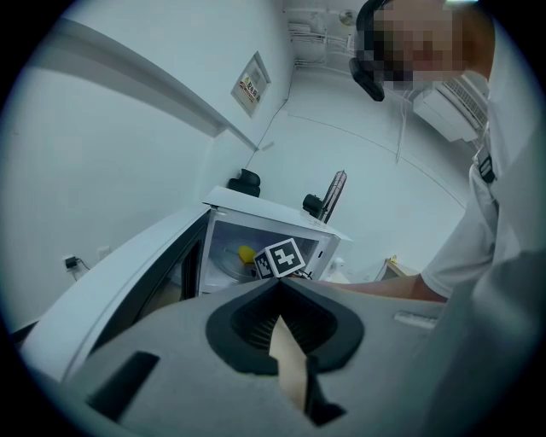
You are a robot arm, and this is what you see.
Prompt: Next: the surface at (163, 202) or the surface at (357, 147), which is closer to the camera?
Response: Going with the surface at (163, 202).

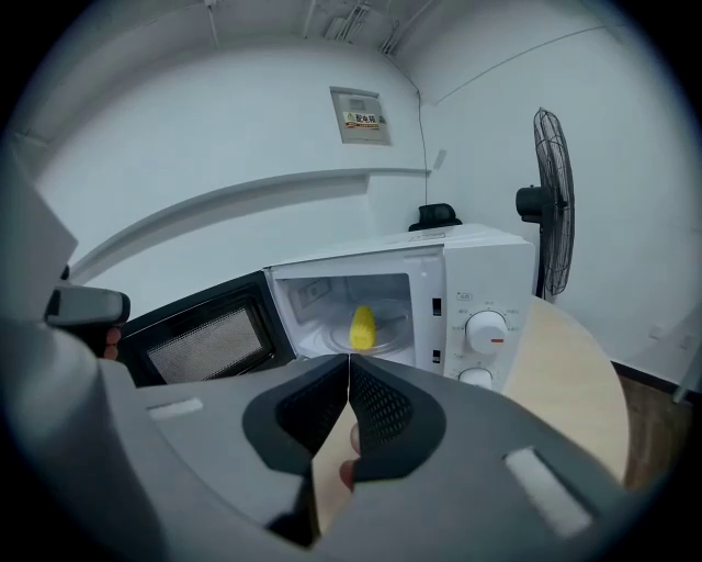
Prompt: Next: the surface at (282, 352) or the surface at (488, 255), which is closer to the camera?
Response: Going with the surface at (488, 255).

